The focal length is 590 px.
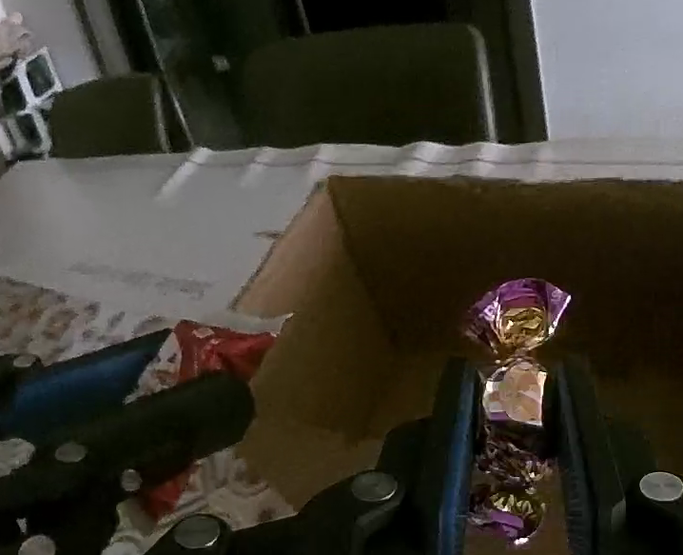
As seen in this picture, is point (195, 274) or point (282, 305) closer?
point (282, 305)

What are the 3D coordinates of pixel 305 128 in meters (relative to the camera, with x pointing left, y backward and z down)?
(0.052, -0.757, -0.191)

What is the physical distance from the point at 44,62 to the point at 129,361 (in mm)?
2315

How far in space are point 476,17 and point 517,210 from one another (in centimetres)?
127.5

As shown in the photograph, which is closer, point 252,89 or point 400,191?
point 400,191

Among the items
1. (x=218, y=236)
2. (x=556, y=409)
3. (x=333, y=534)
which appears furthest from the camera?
(x=218, y=236)

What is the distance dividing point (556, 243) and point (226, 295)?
341 mm

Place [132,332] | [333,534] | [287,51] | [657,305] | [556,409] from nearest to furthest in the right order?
[333,534] < [556,409] < [657,305] < [132,332] < [287,51]

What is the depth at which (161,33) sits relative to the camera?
1.859m

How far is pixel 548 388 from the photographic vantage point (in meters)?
0.108

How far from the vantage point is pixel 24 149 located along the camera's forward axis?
214.1 cm

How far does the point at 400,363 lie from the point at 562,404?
292 mm

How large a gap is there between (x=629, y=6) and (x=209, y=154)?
36.40 inches

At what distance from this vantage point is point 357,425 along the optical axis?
0.350 metres

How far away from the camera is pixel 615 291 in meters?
0.273

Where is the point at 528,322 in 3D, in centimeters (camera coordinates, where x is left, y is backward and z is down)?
(-4.0, -12.2, 1.0)

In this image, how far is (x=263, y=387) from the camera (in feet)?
0.902

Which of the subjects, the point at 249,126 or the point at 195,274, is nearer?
the point at 195,274

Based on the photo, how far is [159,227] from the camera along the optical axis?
681 mm

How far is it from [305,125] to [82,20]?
1553mm

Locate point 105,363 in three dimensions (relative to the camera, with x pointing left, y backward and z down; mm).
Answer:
(63, -144, 23)

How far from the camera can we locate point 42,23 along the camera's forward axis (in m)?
1.898

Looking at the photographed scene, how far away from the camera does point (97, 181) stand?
86.7cm
